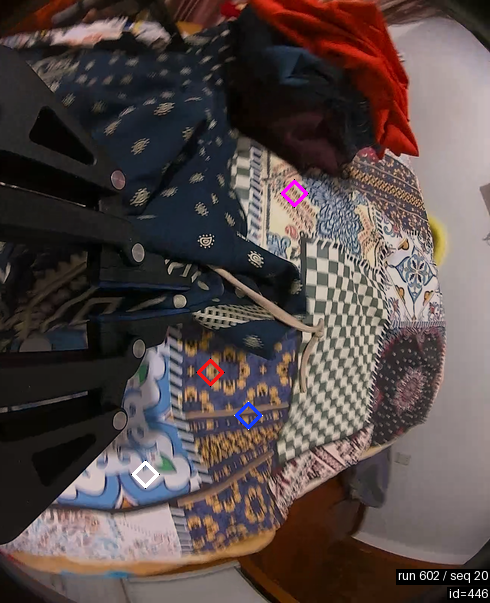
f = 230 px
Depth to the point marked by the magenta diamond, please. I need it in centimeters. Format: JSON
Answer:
{"value_cm": 23.9}
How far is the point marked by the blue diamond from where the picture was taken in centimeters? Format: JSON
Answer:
{"value_cm": 20.9}
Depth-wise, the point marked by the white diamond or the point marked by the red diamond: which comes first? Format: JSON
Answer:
{"value": "point marked by the white diamond"}
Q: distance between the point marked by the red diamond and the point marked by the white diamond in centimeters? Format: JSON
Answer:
{"value_cm": 10.9}
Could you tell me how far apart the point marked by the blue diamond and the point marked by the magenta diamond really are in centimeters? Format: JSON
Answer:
{"value_cm": 24.0}
